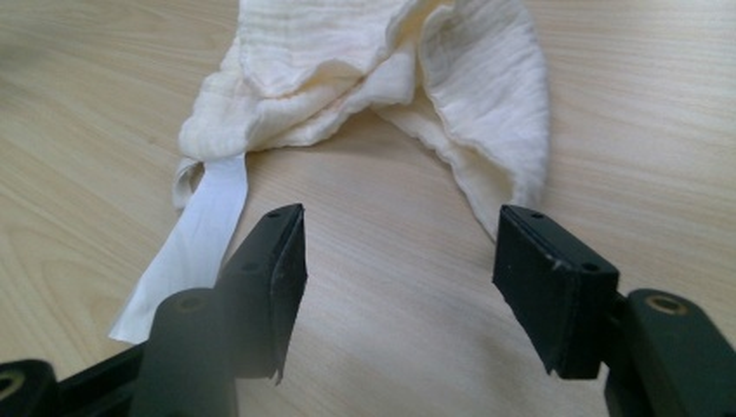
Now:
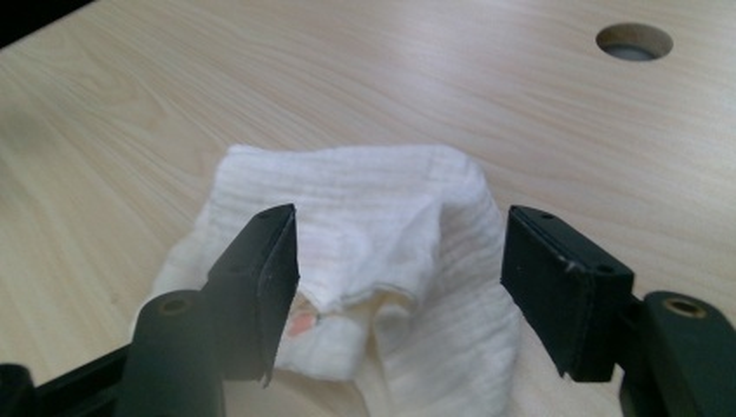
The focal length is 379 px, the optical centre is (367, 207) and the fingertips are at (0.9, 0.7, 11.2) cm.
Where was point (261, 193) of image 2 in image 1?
[287, 9]
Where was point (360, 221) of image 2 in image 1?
[383, 21]
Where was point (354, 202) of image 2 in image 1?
[374, 7]
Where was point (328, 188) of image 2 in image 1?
[349, 2]
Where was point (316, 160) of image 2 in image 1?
out of view
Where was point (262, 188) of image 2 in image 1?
[288, 5]
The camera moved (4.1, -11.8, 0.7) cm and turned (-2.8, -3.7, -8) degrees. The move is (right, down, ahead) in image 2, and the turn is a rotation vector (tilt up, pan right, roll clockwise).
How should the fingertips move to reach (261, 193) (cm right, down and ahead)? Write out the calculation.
In image 1: (287, 9)
Lens distortion: small
Corrected for the turn = (287, 9) rotated by (2.8, 3.7, 8) degrees = (340, -21)
Disparity in y = -21 - 193 = -214 px
Pixels from centre = -21 - 207 = -228 px
Depth = (focal length * move down - pixels from centre * move ahead) / disparity = (379 * (-11.8) - (-228) * 0.7) / (-214) = (-4472.2 - (-159.6)) / (-214) = -4312.6 / (-214) = 20.2 cm
Right of the camera = (x - centre x) * depth / focal length = (261 - 367) * 20.2 / 379 = -5.6 cm
Down from the camera = (y - centre y) * depth / focal length = (193 - 207) * 20.2 / 379 = -0.7 cm
From the fingertips = (right, down, depth) - fingertips = (-5.6, -0.7, 20.2) - (0.9, 0.7, 11.2) = (-6.5, -1.4, 9.0) cm
If I closed now, would that point be between the fingertips? no
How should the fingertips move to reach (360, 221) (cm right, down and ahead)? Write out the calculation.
In image 1: (383, 21)
Lens distortion: small
Corrected for the turn = (383, 21) rotated by (2.8, 3.7, 8) degrees = (436, 2)
Disparity in y = 2 - 221 = -219 px
Pixels from centre = 2 - 207 = -205 px
Depth = (focal length * move down - pixels from centre * move ahead) / disparity = (379 * (-11.8) - (-205) * 0.7) / (-219) = (-4472.2 - (-143.5)) / (-219) = -4328.7 / (-219) = 19.8 cm
Right of the camera = (x - centre x) * depth / focal length = (360 - 367) * 19.8 / 379 = -0.4 cm
Down from the camera = (y - centre y) * depth / focal length = (221 - 207) * 19.8 / 379 = 0.7 cm
From the fingertips = (right, down, depth) - fingertips = (-0.4, 0.7, 19.8) - (0.9, 0.7, 11.2) = (-1.3, 0.0, 8.6) cm
If I closed now, would that point be between the fingertips? no
